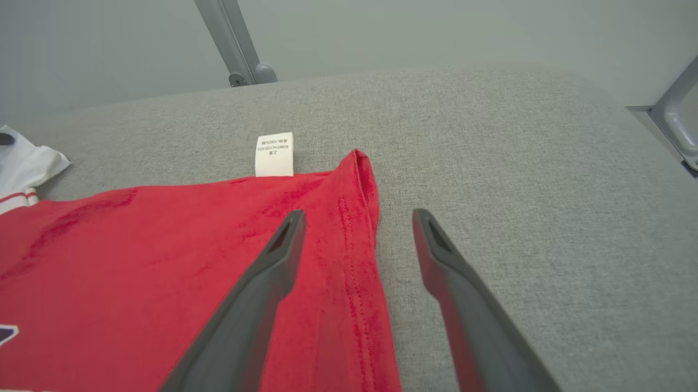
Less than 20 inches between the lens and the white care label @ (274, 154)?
Yes.
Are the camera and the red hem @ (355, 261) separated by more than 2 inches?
Yes.
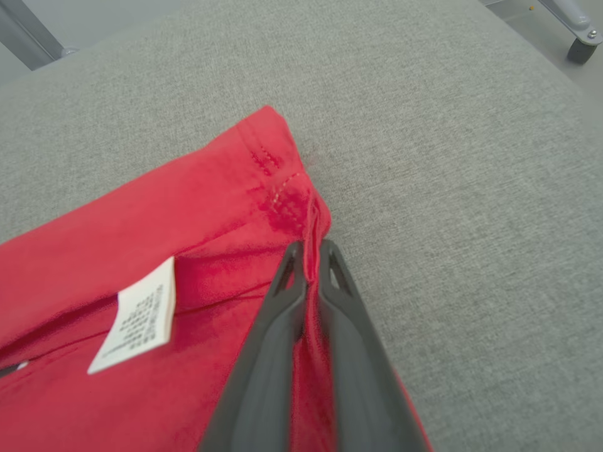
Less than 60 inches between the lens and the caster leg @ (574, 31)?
Yes.
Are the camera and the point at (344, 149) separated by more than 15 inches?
No.
